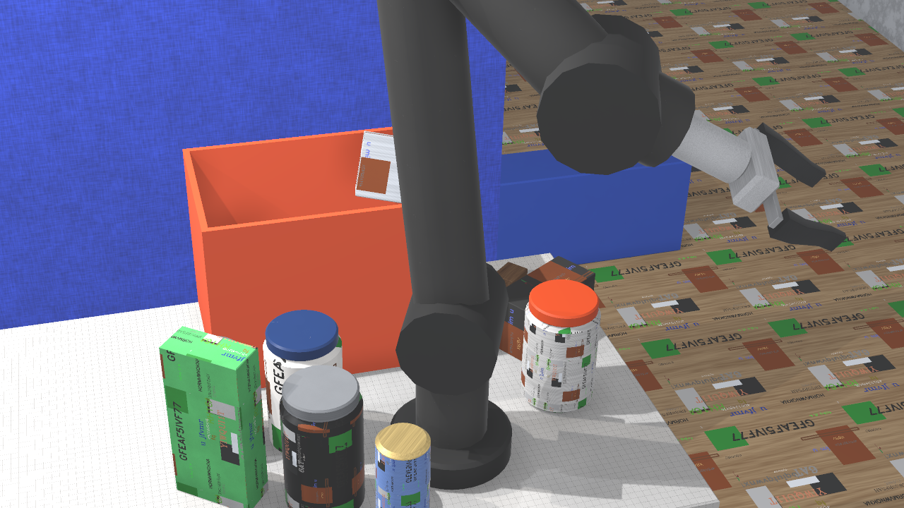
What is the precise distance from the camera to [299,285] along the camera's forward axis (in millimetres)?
1398

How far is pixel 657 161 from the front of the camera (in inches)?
42.07

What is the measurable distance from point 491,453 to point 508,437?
1.36 inches

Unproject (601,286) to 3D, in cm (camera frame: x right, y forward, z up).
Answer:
(38.8, 324.2, -8.5)

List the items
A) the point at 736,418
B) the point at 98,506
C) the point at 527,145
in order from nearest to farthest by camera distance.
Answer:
the point at 98,506, the point at 736,418, the point at 527,145

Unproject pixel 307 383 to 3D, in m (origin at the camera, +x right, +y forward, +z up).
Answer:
(-0.142, 1.228, -0.128)

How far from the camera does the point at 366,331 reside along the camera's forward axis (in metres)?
1.458

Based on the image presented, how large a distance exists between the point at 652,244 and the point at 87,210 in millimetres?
1912

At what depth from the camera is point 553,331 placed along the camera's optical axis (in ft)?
4.481

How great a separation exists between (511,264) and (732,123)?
2.617 m

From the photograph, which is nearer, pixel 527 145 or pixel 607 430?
pixel 607 430

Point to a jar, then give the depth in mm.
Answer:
(323, 439), 1205 mm

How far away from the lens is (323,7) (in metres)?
1.716

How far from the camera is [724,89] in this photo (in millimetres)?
4322

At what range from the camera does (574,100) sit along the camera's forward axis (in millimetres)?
1011

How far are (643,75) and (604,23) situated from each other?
8.8 cm

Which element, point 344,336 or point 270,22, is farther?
point 270,22

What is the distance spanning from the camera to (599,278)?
3277mm
